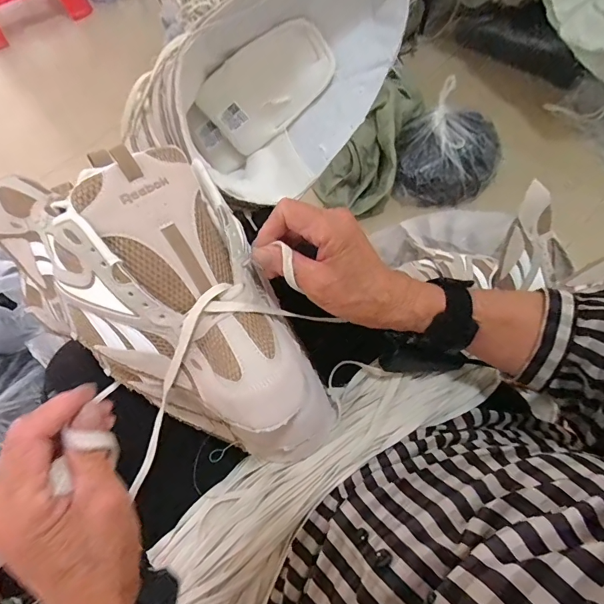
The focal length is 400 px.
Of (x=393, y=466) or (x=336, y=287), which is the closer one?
(x=336, y=287)

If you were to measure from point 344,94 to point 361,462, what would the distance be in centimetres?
35.5

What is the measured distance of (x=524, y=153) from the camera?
1151mm

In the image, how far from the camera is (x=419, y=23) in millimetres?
1244

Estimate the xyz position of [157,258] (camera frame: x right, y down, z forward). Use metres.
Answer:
(-0.099, -0.029, 0.273)

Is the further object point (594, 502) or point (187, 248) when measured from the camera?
point (187, 248)

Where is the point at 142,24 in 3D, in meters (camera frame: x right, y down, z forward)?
(-0.666, -1.149, 1.708)

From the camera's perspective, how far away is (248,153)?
0.462m

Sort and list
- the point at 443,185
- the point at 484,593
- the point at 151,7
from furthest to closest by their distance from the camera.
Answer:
the point at 151,7 > the point at 443,185 > the point at 484,593

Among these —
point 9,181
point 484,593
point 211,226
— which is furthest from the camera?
point 9,181

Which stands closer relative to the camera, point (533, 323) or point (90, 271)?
point (90, 271)

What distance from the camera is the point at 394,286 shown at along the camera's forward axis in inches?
11.83

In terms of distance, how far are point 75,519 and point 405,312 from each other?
0.240m

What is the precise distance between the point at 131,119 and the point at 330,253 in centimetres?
26.4

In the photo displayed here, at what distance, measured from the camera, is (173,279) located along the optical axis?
0.915 ft

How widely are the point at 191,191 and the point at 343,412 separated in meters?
0.244

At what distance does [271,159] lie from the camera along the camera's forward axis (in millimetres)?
450

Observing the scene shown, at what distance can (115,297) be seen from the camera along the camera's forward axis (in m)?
0.273

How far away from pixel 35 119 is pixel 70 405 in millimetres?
1627

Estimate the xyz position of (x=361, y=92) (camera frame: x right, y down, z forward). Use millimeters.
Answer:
(57, -206, 412)

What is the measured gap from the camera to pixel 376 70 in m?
0.406

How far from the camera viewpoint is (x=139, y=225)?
0.268 metres

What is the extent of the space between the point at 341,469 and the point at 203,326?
0.179 metres
